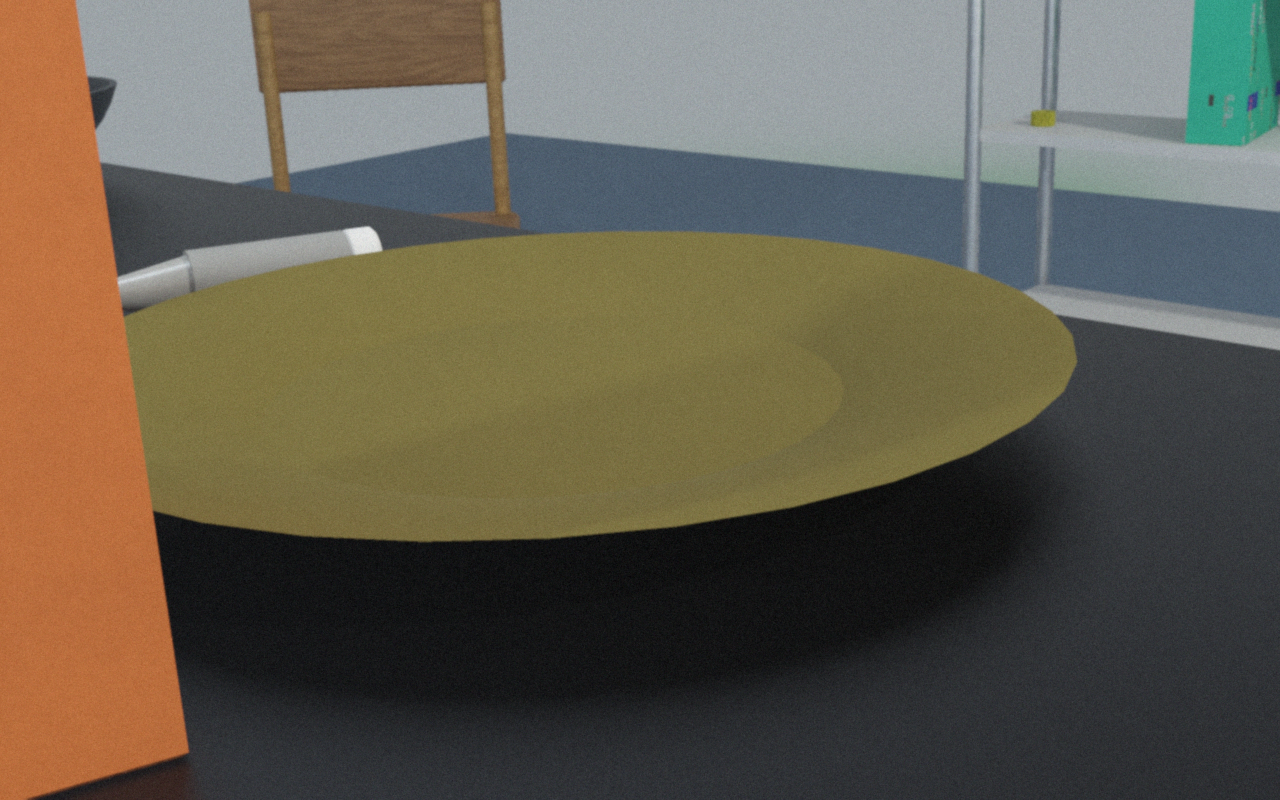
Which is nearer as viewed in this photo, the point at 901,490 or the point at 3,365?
the point at 3,365

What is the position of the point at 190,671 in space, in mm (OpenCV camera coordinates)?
(-65, 39, 224)

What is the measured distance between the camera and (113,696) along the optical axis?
19.4 centimetres

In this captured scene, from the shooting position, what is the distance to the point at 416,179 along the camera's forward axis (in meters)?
5.794

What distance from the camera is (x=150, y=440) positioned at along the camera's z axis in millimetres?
286

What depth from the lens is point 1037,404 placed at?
27.2 cm

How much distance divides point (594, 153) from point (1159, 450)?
598.8cm

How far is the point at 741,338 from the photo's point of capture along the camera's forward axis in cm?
36.2

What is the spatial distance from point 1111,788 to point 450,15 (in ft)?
8.453

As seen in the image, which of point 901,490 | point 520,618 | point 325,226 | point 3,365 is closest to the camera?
point 3,365

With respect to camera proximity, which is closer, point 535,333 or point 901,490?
point 901,490

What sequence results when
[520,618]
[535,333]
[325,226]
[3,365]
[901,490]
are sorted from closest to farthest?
[3,365]
[520,618]
[901,490]
[535,333]
[325,226]

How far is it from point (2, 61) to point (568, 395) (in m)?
0.170

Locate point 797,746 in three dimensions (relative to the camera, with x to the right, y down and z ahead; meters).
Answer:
(0.020, 0.044, 0.198)

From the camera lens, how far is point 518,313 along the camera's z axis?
388 millimetres

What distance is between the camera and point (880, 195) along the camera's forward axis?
5.125 m

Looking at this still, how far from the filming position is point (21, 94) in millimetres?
171

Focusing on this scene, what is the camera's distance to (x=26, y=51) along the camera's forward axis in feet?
0.560

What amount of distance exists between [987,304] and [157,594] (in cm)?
20.6

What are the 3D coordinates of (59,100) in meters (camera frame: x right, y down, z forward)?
(-0.065, -0.033, 0.174)

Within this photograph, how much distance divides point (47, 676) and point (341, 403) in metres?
0.142

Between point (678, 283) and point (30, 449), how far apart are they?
0.228 m

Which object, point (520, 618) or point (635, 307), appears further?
point (635, 307)
